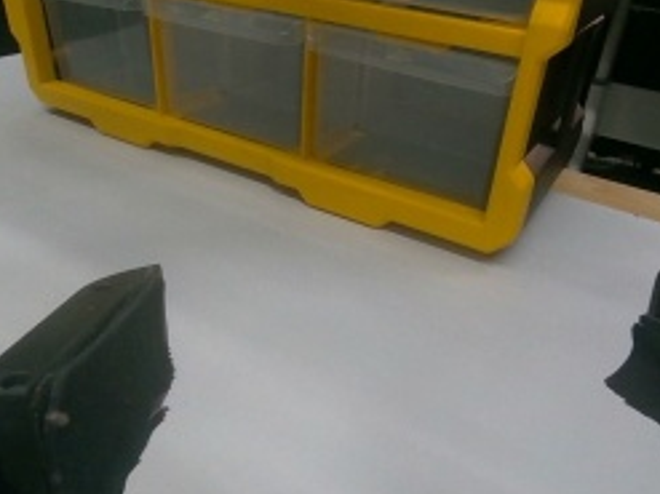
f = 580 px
(1) Can you estimate how far the cabinet at <313, 86> is from point <327, 185>? Measure in mm.
Solution: 57 mm
(2) Estimate depth: point <319, 25>. Measure in mm.
Solution: 312 mm
(3) depth from camera for the cabinet at <313, 86>
Measure in mm.
Solution: 335 mm
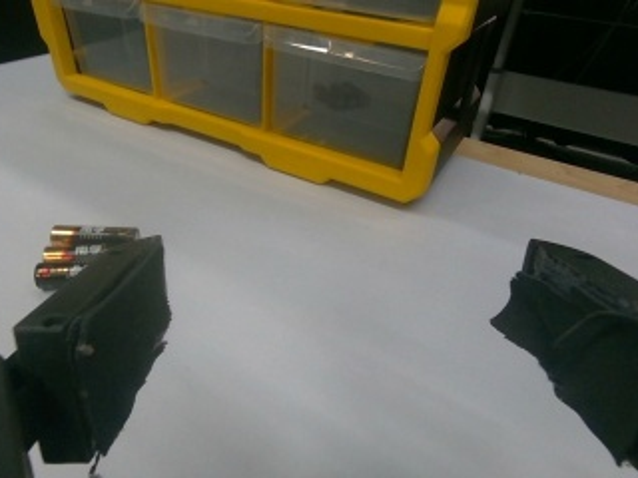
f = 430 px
(4) Can you estimate how far the yellow drawer organizer at <274, 82> is from point <631, 409>? Measure in mm.
Solution: 302 mm
(5) Estimate depth: point <387, 62>. Measure in mm.
Solution: 265 mm
(6) depth from camera for the yellow drawer organizer at <274, 82>
Measure in mm.
Solution: 322 mm
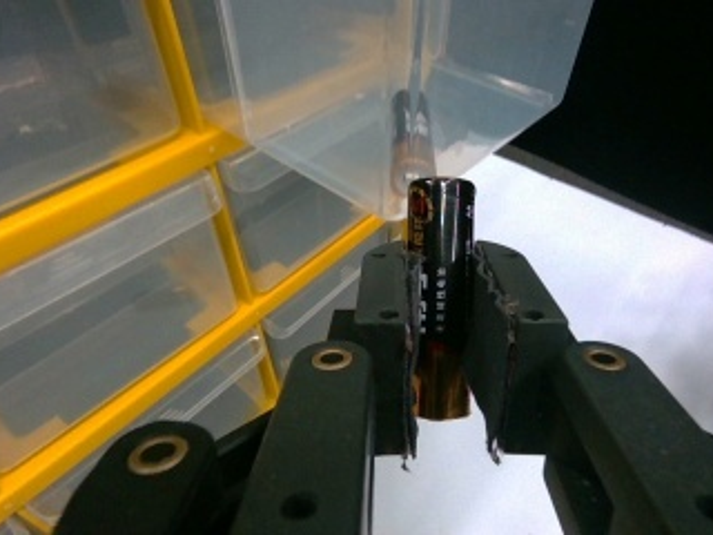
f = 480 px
(7) Can you estimate how far point <304, 130> is from point <696, 119>? Measure in mm.
Solution: 1207 mm
(8) Estimate depth: point <533, 148>. Measure in mm.
Solution: 1388 mm
(9) depth from camera for point <304, 130>
Measure in mm.
Solution: 150 mm
